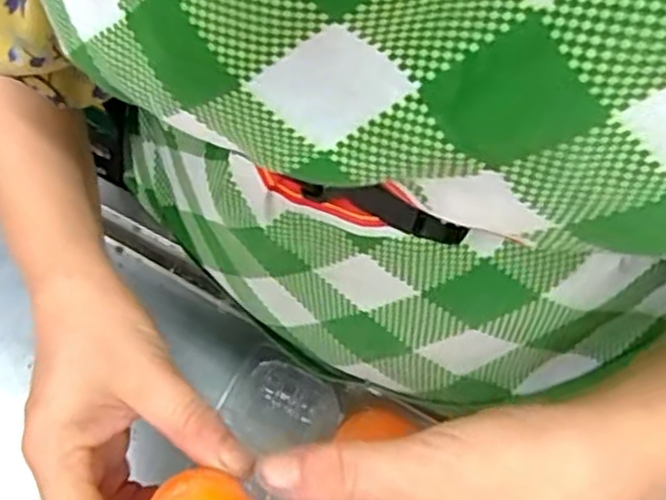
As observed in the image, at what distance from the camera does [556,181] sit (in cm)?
18.9

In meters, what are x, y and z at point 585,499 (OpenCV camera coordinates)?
(0.070, 0.072, 0.244)

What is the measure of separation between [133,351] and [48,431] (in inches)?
1.72

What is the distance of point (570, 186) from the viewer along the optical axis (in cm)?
19.1

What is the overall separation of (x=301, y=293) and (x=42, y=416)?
0.395 feet

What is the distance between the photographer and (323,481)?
9.70 inches

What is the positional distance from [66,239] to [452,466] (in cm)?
17.0

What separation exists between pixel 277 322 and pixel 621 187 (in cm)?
20.7

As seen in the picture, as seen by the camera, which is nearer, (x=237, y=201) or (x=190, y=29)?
(x=190, y=29)

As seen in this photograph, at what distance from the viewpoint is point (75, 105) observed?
319 millimetres

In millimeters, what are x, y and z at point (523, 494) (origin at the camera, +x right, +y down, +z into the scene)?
(52, 70, 239)

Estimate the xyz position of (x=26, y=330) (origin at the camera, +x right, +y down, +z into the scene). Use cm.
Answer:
(-19.2, 5.2, 43.4)

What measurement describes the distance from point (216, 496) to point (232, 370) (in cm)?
19.2

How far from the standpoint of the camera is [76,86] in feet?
1.029

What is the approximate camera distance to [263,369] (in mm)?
419

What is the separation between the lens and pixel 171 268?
477mm

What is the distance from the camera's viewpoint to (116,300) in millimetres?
289

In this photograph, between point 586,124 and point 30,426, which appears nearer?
point 586,124

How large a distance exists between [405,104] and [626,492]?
0.456 ft

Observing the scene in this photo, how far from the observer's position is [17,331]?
432 millimetres
